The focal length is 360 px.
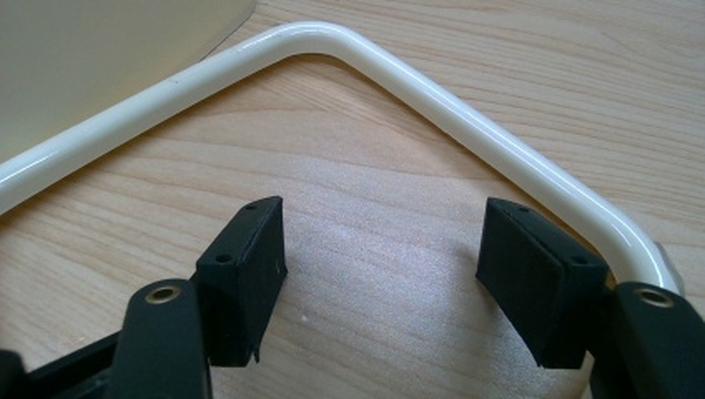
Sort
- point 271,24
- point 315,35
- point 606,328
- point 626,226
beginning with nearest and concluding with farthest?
point 606,328, point 626,226, point 315,35, point 271,24

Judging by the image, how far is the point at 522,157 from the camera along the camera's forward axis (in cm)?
11.5

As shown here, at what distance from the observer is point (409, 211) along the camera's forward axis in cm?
11.8

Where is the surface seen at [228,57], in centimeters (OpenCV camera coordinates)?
(-4.8, -5.5, 14.0)

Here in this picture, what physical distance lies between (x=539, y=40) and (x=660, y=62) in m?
0.051

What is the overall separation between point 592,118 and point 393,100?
7.8 cm

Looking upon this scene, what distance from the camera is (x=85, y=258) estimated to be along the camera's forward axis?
10.9 cm

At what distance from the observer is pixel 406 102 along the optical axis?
137mm

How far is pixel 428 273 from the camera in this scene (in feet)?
0.353

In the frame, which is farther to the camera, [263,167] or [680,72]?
[680,72]

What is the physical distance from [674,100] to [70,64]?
0.219m

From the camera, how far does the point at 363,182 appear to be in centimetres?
12.4

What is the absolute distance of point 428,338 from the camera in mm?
98

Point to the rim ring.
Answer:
[350,50]

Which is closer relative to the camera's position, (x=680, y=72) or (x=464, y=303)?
(x=464, y=303)

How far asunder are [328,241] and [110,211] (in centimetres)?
7.3

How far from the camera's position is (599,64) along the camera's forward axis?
15.5 cm

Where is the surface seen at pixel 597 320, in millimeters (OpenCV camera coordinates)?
(44, 22, 65)
